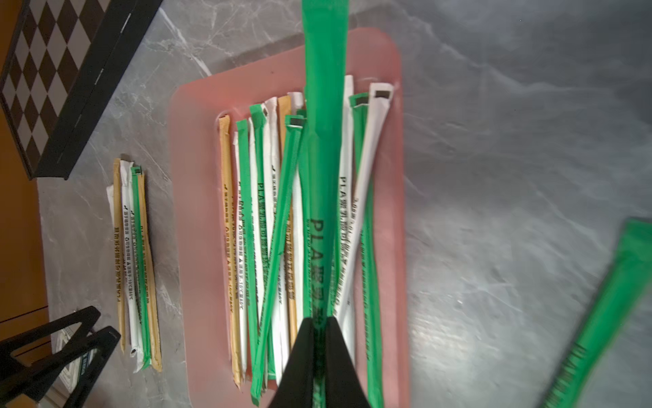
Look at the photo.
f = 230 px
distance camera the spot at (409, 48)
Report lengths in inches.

The depth is 6.1 inches.

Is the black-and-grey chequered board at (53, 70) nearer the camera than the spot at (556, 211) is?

No

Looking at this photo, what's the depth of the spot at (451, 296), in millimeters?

153 millimeters, roughly.

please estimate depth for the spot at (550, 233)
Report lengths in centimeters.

13.2 centimeters.

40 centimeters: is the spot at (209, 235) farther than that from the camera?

No

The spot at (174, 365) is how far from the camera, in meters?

Looks like 0.278 meters.

